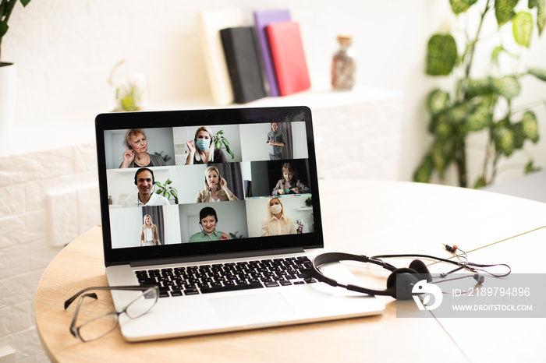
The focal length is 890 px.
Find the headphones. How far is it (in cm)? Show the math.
Position in the image: (402, 275)
Opposite edges: (311, 272), (511, 270)
Size in pixels = √((511 − 311)² + (272 − 270)²) = 200 px
Actual size ≈ 28.2 cm
Distance = focal length × actual size / size in pixels = 890 × 28.2 / 200 = 125.5 cm
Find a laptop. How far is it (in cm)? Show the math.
Position in the image: (217, 221)
Opposite edges: (97, 118), (350, 317)
Size in pixels = √((350 − 97)² + (317 − 118)²) = 322 px
Actual size ≈ 48.6 cm
Distance = focal length × actual size / size in pixels = 890 × 48.6 / 322 = 134.3 cm
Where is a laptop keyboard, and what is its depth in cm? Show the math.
Position in the image: (228, 276)
Opposite edges: (140, 283), (310, 270)
Size in pixels = √((310 − 140)² + (283 − 270)²) = 170 px
Actual size ≈ 24.6 cm
Distance = focal length × actual size / size in pixels = 890 × 24.6 / 170 = 128.8 cm
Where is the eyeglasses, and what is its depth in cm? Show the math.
Position in the image: (111, 317)
Opposite edges: (70, 327), (158, 292)
Size in pixels = √((158 − 70)² + (327 − 292)²) = 95 px
Actual size ≈ 12.6 cm
Distance = focal length × actual size / size in pixels = 890 × 12.6 / 95 = 118.0 cm
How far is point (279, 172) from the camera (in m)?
1.39
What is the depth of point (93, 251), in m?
1.43
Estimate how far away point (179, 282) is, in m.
1.26
